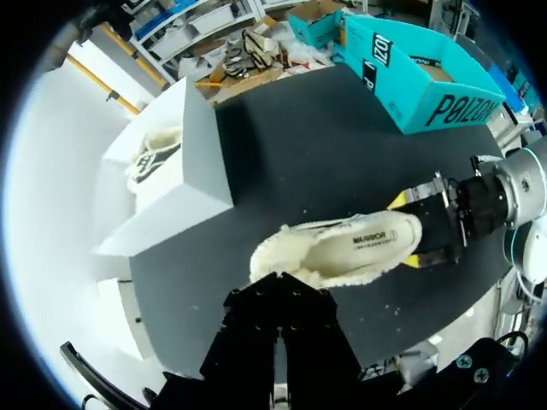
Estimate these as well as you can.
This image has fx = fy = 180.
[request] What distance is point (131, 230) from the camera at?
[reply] 24.5 cm
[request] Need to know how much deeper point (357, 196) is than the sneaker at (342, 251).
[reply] 4.1 cm
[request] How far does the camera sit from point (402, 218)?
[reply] 22.0 cm
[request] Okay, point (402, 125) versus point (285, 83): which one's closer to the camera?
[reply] point (402, 125)
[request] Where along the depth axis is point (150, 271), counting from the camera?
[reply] 35.8 cm
